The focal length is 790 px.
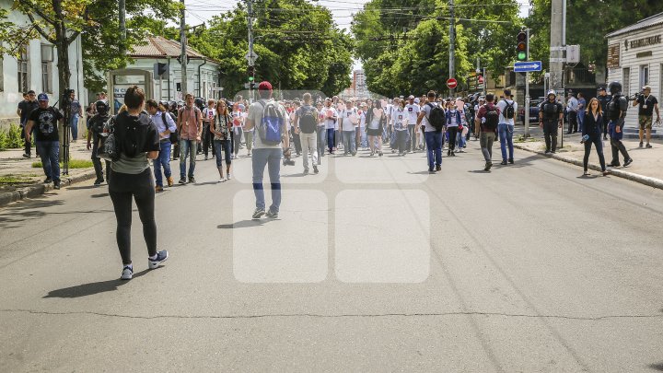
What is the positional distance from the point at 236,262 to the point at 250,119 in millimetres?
3901

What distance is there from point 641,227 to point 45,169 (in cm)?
1079

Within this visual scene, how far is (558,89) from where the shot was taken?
898 inches

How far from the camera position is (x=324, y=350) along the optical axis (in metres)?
4.82

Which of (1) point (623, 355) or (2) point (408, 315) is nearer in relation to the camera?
(1) point (623, 355)

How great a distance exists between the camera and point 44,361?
4.67 m

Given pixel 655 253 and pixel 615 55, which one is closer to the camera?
pixel 655 253

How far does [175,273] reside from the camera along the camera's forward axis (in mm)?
7156

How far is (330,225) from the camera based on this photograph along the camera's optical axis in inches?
385

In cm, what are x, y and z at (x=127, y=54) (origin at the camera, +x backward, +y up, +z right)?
(-2228, 372, -576)

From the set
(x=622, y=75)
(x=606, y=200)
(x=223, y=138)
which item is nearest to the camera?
(x=606, y=200)

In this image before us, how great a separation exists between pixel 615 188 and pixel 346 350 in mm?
10810

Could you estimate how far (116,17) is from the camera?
2105 cm

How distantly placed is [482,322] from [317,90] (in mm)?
73806

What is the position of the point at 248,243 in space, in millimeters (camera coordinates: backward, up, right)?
(-8578, -621, -907)

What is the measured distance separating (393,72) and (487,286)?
58773 mm

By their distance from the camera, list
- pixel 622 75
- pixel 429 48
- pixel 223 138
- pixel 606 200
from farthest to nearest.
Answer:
pixel 429 48
pixel 622 75
pixel 223 138
pixel 606 200

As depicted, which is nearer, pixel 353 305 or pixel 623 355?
pixel 623 355

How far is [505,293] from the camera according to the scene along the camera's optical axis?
247 inches

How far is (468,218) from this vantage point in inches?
408

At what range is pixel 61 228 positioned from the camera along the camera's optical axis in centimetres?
1013

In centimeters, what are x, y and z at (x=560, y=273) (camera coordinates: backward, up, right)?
(-701, -78, 203)

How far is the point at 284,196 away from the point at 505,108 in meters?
8.37
